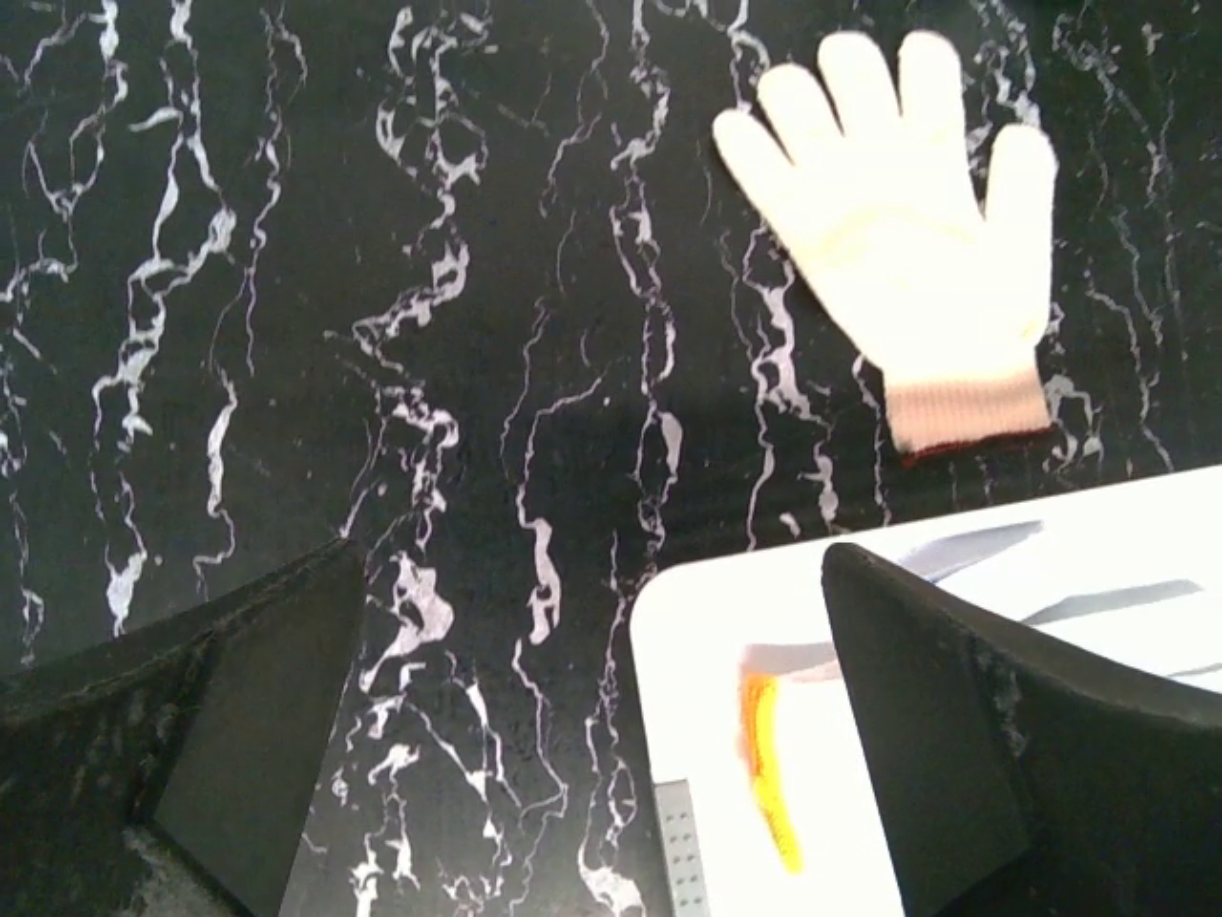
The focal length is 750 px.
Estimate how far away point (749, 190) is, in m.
0.35
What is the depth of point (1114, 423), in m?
0.34
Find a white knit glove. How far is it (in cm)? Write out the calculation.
Location: (930, 285)
Edge pixels: (821, 43), (1049, 420)
Size in the image = sqrt((1049 - 821)^2 + (420 - 43)^2) = 441 px
Actual size ≈ 21.0 cm
Depth = focal length * actual size / size in the image = 750 * 21.0 / 441 = 35.7 cm
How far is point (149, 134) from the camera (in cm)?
34.5
